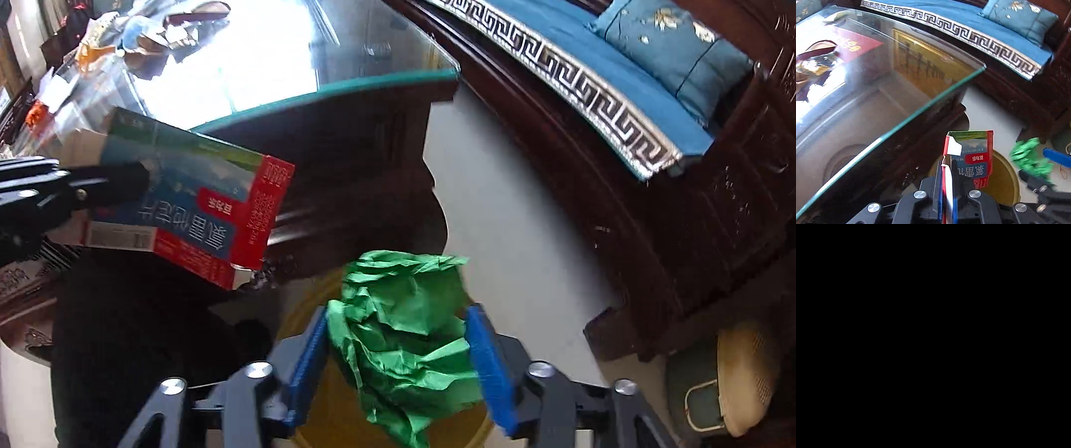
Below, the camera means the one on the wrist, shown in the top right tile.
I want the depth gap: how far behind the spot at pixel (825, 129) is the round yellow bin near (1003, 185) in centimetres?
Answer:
25.6
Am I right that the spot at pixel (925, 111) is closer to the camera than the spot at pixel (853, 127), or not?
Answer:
no
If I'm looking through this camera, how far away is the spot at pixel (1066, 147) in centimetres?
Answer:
63.3
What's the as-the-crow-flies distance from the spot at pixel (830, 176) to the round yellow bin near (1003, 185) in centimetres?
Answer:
49.1
